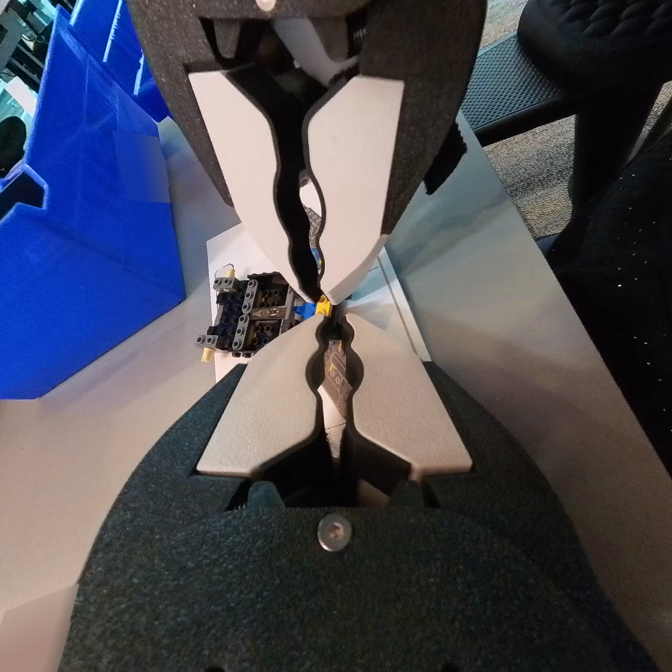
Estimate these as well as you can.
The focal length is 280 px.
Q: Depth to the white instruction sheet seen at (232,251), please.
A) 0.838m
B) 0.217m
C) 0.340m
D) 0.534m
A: B
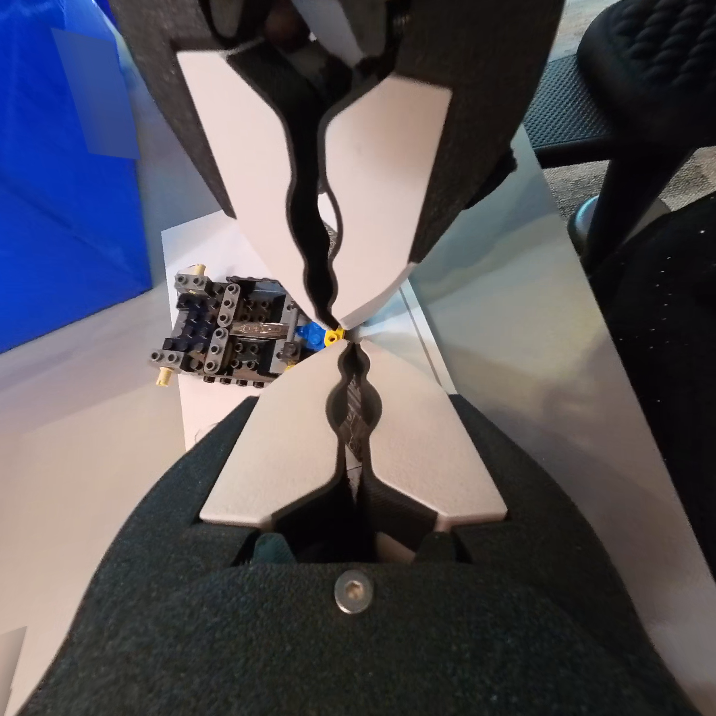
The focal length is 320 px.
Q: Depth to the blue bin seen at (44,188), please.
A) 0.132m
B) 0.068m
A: A
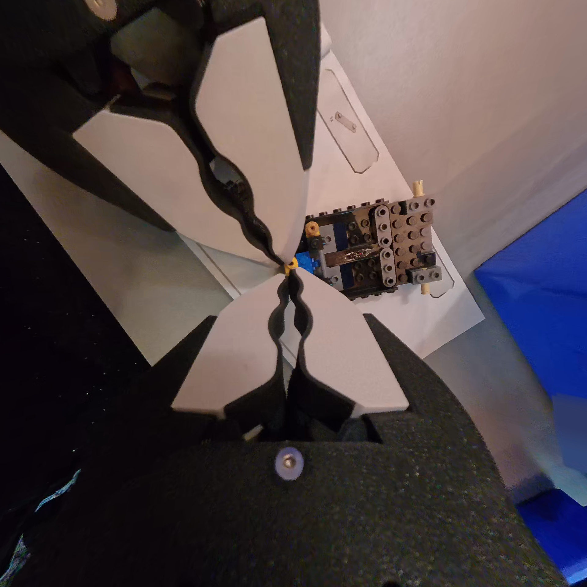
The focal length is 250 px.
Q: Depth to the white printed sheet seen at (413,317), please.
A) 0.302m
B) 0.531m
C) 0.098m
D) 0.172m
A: D
